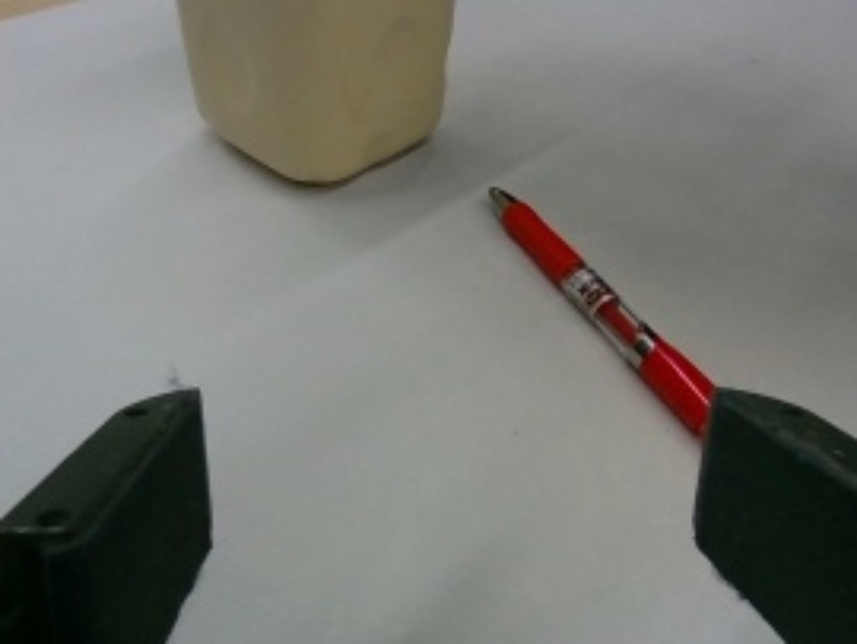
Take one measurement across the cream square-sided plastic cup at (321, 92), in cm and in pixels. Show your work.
Real size ≈ 9.7 cm
Edges: (195, 92), (442, 92)
Size in pixels = 442 − 195 = 247 px
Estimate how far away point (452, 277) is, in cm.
24.2
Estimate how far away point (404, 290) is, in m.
0.24
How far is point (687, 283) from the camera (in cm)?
24.6
